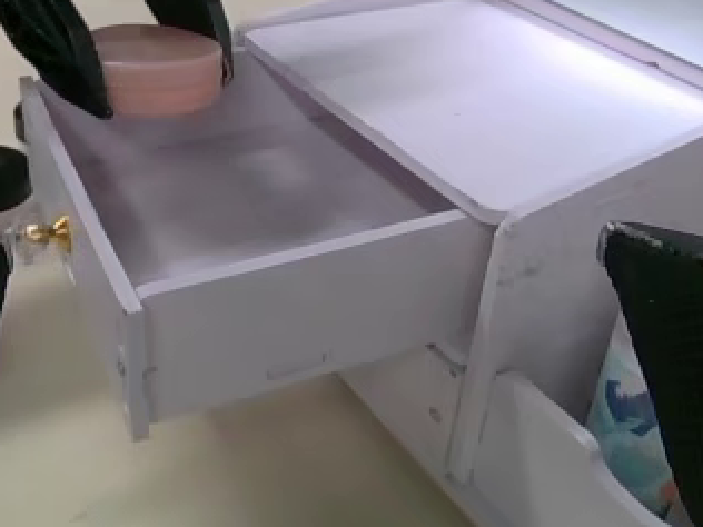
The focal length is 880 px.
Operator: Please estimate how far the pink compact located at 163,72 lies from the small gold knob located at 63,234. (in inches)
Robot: 2.6 in
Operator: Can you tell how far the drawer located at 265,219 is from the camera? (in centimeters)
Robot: Estimated at 31.6 cm.
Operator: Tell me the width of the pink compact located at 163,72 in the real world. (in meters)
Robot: The pink compact located at 163,72: about 0.043 m.
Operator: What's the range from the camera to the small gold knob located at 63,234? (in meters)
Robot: Estimated at 0.273 m.
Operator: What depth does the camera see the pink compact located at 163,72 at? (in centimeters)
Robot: 29.9 cm, roughly.
